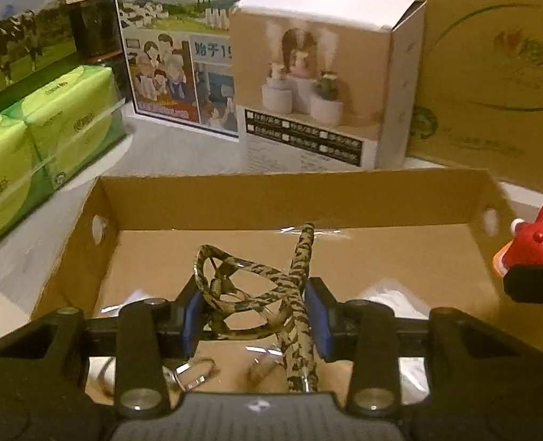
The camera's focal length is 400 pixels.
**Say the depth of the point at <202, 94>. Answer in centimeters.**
approx. 44.0 cm

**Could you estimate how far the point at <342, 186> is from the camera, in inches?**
approx. 12.2 in

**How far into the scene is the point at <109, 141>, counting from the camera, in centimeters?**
approx. 44.3 cm

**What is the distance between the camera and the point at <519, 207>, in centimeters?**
approx. 35.9 cm

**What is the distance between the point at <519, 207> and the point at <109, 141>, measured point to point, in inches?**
approx. 18.5 in

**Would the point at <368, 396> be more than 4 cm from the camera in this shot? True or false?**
true

